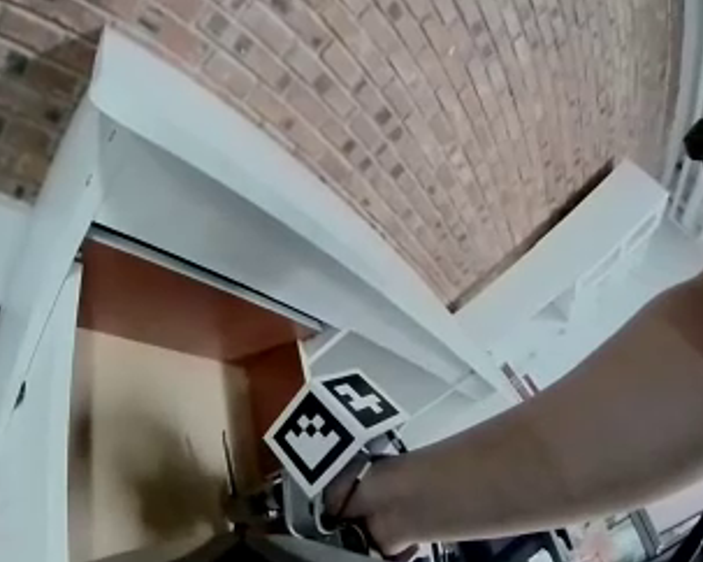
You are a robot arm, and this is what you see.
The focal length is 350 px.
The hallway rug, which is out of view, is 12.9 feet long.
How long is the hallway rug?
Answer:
The hallway rug is 12.9 feet long.
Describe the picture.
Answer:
A person's arm reaches toward a gripper with a black-and-white marker cube, beside white furniture with an open brown interior and a brick-patterned surface.
Figure out the depth difference between pixel [325, 263] and the closer pixel [437, 537]
(in cm)
Answer:
11.6 cm
Depth ordering question: pixel [516, 465] in front of pixel [465, 205] relative to the camera? Answer yes or no.
Answer:
yes
Which would the camera see as farther away: pixel [323, 175] or the white cabinet at [193, 189]?
Answer:
pixel [323, 175]
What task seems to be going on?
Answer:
Someone seems to be using a hand-held gripper at an open piece of white furniture.
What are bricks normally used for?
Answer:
Building walls
